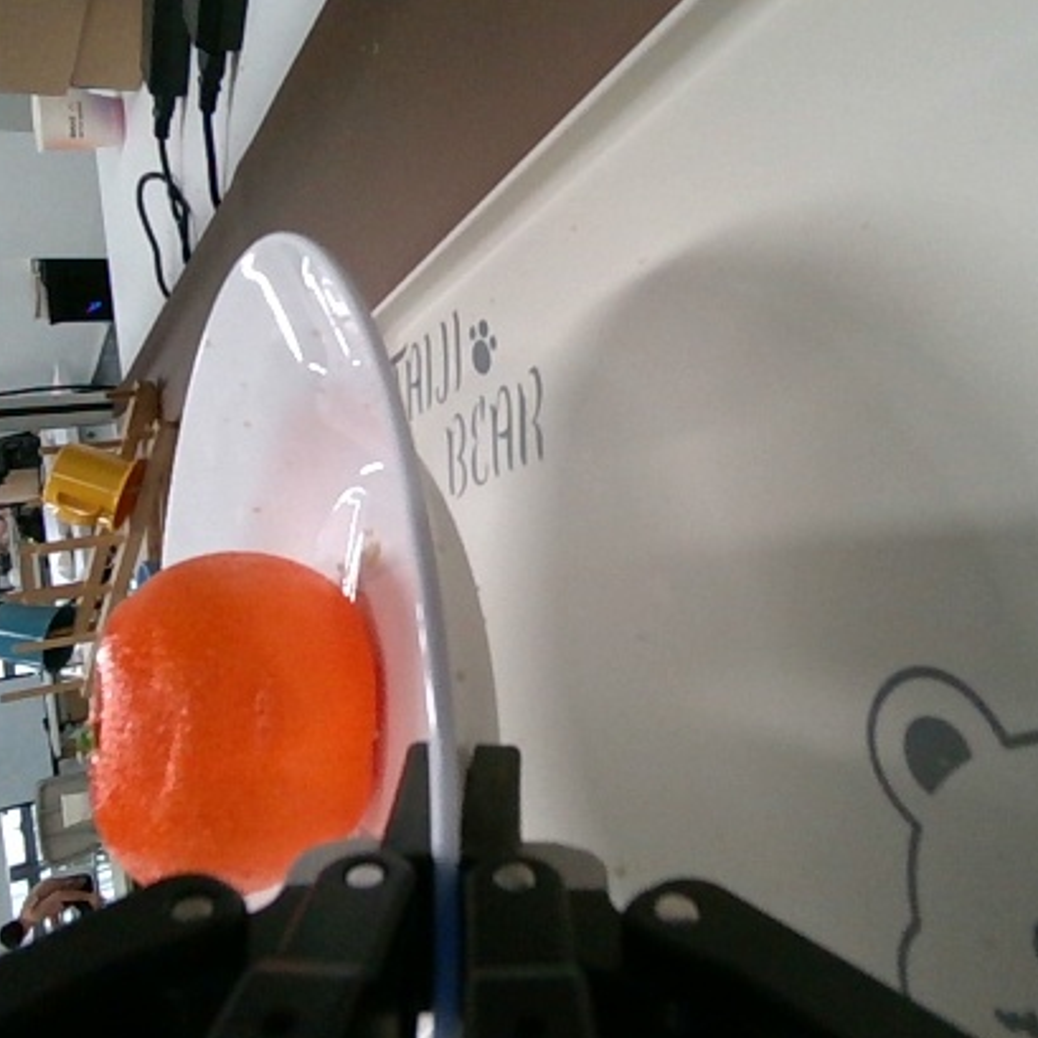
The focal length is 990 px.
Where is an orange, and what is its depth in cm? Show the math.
Pixel: (237, 716)
Endpoints: (97, 714), (376, 728)
Size in pixels = sqrt((376 - 97)**2 + (728 - 714)**2) = 279 px
Actual size ~ 5.4 cm
Distance = focal length * actual size / size in pixels = 990 * 5.4 / 279 = 19.2 cm
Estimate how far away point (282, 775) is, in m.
0.187
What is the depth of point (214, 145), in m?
0.733
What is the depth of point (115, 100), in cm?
107.5
